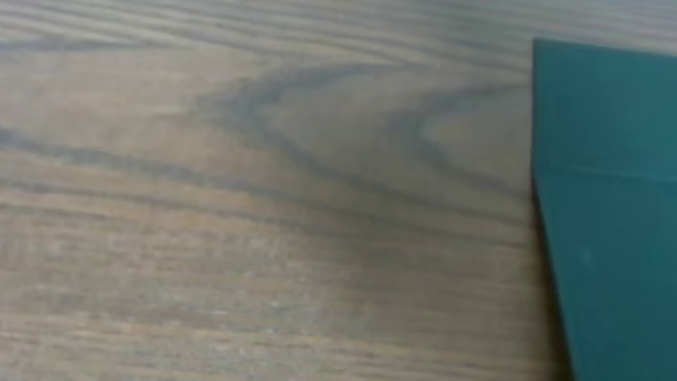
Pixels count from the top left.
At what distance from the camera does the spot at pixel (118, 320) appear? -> roughly 0.291 metres
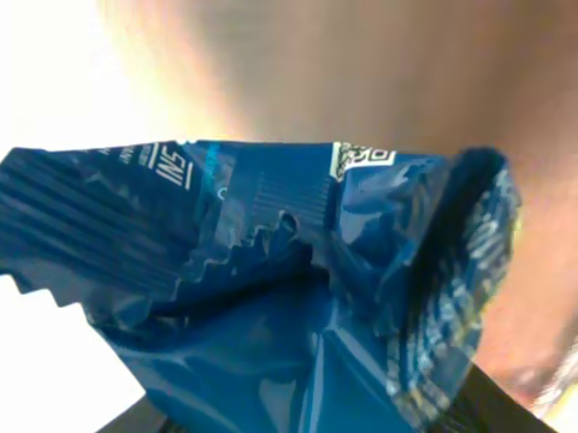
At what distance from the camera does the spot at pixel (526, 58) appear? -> roughly 0.062 metres
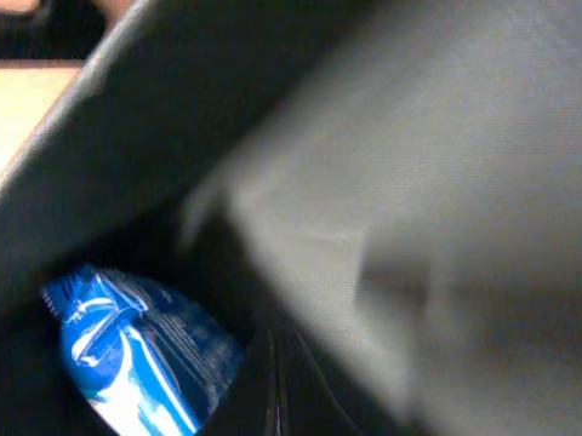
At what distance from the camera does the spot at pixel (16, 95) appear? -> roughly 0.148 metres
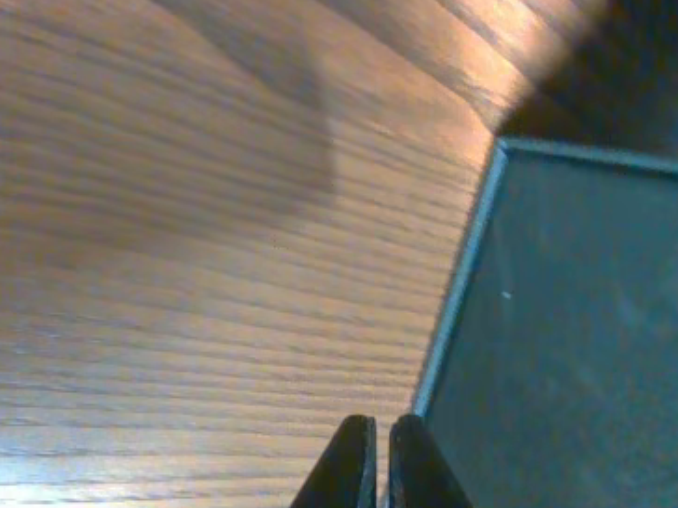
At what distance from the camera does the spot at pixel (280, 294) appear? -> roughly 0.132 metres
